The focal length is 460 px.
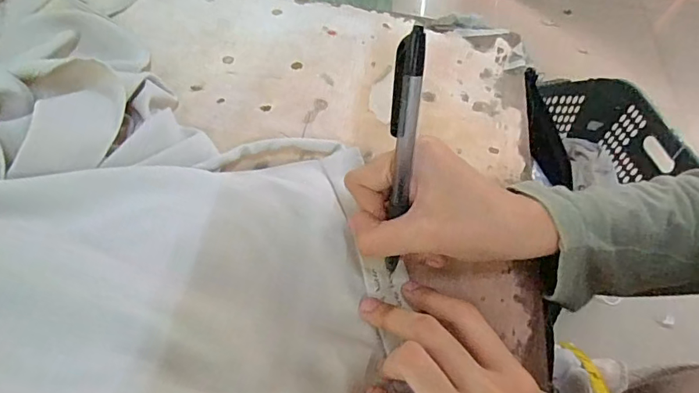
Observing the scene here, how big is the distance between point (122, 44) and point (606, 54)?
6.249 feet

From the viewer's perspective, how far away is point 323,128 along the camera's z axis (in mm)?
347

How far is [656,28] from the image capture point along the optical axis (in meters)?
1.880

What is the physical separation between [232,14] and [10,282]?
29.6cm

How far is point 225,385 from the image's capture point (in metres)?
0.222

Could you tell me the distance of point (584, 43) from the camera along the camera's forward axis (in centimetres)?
178.6

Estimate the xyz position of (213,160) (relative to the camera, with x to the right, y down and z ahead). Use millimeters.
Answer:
(-89, -23, 300)

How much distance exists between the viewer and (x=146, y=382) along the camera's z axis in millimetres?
210

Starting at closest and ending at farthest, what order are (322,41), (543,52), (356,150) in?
(356,150) < (322,41) < (543,52)

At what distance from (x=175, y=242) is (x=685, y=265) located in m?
0.307

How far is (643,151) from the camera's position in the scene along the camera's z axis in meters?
1.015

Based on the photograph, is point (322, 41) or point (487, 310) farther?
point (322, 41)

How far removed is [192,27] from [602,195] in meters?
0.348

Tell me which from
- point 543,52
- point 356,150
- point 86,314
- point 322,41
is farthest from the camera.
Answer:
point 543,52

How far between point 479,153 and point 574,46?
5.591 ft

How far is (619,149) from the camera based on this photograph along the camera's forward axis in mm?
1062

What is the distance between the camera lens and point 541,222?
258mm

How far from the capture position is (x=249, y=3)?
428 millimetres

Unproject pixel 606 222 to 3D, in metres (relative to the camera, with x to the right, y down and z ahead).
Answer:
(0.147, 0.015, 0.265)

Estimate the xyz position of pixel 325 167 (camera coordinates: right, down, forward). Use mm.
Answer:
(-17, -20, 318)

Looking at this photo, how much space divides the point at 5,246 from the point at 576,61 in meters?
1.947

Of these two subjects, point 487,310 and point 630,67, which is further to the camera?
point 630,67

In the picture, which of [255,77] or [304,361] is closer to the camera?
[304,361]
